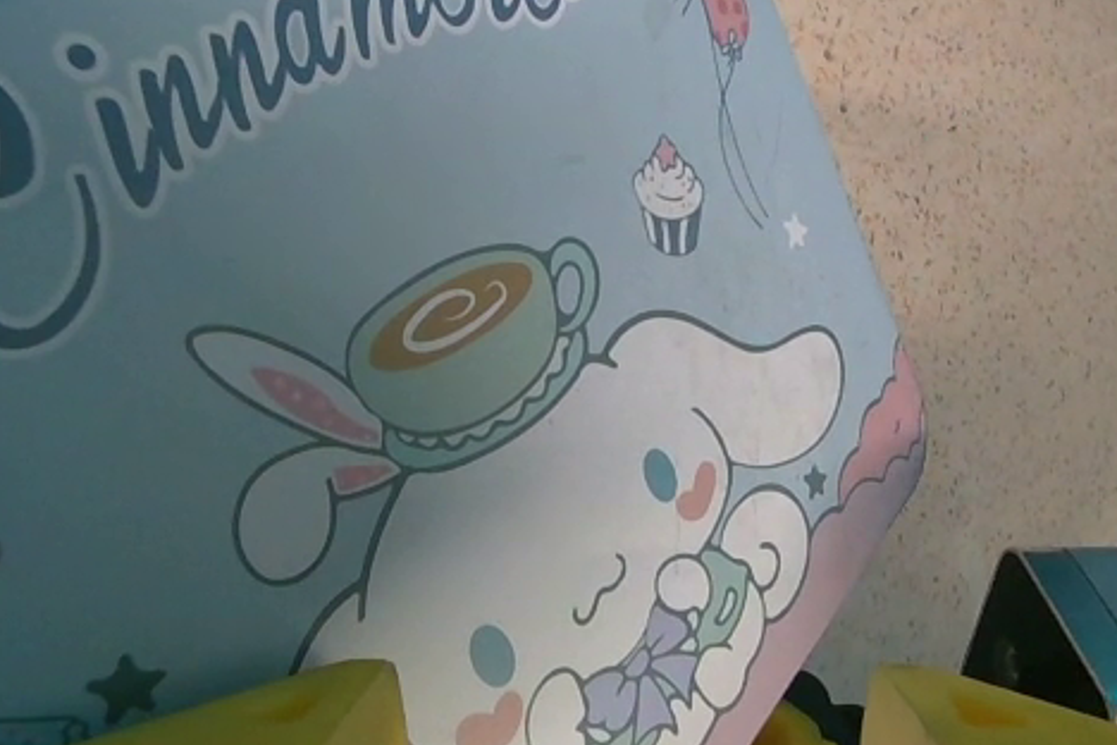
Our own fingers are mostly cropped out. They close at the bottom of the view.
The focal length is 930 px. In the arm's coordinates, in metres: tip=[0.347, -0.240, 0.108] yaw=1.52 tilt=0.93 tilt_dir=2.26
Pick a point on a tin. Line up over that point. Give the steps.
Tin: pixel (332, 275)
Where the gripper would land: (498, 673)
Error right in the picture: about -0.023 m
Error up in the picture: about 0.044 m
Picture right, in the arm's axes = (cos(yaw), sin(yaw)) = (cos(1.52), sin(1.52)) = (0.051, 0.999)
Picture up, in the arm's axes = (-sin(yaw), cos(yaw)) = (-0.999, 0.051)
Move = error right * picture right + error up * picture up = -0.023 * (0.051, 0.999) + 0.044 * (-0.999, 0.051) = (-0.045, -0.021) m
Target = tip + move = (0.347, -0.240) + (-0.045, -0.021) = (0.302, -0.261) m
Distance to move = sqrt((-0.045)^2 + (-0.021)^2) = 0.050 m
Lined up before moving (within 0.02 m)? 0.050 >= 0.02, so no
